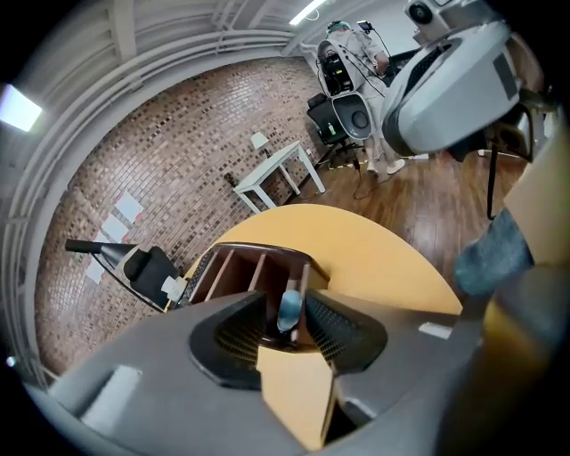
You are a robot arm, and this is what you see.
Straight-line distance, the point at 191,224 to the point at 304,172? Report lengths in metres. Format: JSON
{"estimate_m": 1.966}

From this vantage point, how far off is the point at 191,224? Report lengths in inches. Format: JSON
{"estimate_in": 54.2}

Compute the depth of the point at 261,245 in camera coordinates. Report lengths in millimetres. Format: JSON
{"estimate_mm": 165}

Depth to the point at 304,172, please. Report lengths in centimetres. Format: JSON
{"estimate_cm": 231.7}

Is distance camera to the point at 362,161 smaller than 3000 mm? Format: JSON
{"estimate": true}

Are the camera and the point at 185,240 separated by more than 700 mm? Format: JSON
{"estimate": true}

